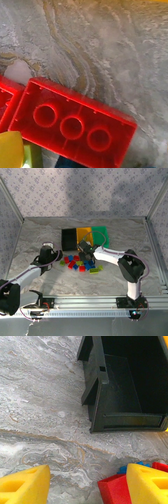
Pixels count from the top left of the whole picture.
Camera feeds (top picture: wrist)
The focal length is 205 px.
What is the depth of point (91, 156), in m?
0.114
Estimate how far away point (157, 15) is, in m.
0.131
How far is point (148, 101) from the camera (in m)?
0.131
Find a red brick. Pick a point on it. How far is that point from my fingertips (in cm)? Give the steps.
Where the fingertips would meet: pixel (96, 139), depth ≈ 9.3 cm
Red brick: pixel (74, 128), depth ≈ 11.6 cm
Forward = object depth − fingertip depth = 11.6 − 9.3 = 2.3 cm
Right of the fingertips ≈ -1.2 cm
Down from the fingertips ≈ 0.2 cm
Total distance = √(forward² + right² + down²) = √(2.3² + (-1.2)² + 0.2²) = 2.6 cm
